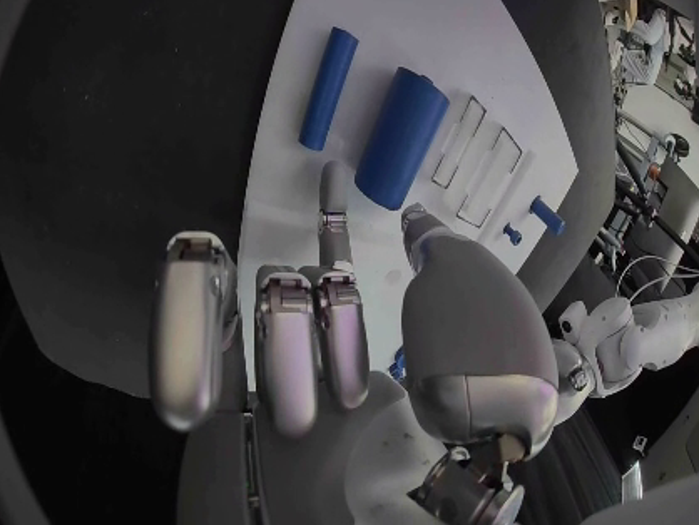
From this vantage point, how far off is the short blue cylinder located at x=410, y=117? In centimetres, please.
10.4

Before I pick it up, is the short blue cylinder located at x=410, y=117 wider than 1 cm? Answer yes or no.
yes

